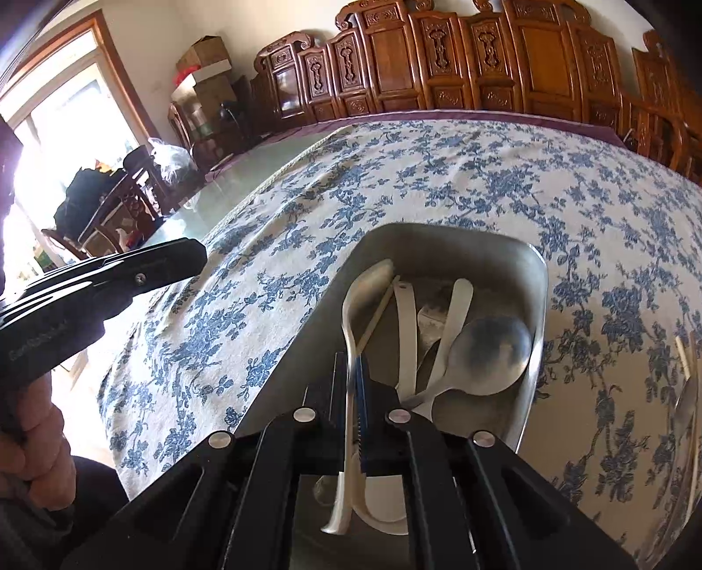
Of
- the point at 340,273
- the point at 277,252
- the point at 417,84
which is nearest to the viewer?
the point at 340,273

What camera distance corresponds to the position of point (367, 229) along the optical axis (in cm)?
28.0

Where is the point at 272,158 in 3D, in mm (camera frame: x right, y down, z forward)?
(-200, -355, 616)

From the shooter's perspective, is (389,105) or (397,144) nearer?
(397,144)

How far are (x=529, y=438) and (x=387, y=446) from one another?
10.9cm

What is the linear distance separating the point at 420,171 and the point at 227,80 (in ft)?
6.279

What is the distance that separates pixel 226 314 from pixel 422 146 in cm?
39.4

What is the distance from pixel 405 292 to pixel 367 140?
1.385ft

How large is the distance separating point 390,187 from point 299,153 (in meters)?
0.352

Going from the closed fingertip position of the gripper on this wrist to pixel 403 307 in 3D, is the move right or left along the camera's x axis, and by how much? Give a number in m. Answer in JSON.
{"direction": "right", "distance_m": 0.034}

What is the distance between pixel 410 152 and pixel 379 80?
39.67 inches

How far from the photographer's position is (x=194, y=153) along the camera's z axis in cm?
130.5

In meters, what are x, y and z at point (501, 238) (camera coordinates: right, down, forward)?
(0.094, -0.036, 0.146)

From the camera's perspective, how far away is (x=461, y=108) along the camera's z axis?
34.69 inches

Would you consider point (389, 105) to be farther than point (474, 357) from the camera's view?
Yes

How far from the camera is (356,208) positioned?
0.313 metres

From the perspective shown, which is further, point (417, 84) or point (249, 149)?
point (249, 149)

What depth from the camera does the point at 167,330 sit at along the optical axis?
0.909 ft

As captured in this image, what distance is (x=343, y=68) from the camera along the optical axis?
102.7 cm

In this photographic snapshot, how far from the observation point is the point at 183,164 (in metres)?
1.378

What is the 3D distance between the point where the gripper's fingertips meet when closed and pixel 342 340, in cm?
4.1

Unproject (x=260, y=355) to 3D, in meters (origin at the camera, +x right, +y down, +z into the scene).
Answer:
(-0.074, 0.049, 0.213)

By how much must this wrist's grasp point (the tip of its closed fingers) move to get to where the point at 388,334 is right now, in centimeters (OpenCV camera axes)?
(2.7, -0.9, 5.9)

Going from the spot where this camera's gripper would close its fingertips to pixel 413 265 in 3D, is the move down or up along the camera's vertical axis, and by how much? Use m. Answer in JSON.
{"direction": "up", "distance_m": 0.059}

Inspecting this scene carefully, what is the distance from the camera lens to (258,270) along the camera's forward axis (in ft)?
0.957

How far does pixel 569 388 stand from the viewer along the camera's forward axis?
0.393ft

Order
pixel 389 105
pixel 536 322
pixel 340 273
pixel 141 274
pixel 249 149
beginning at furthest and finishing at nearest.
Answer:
pixel 249 149 > pixel 389 105 > pixel 340 273 > pixel 536 322 > pixel 141 274
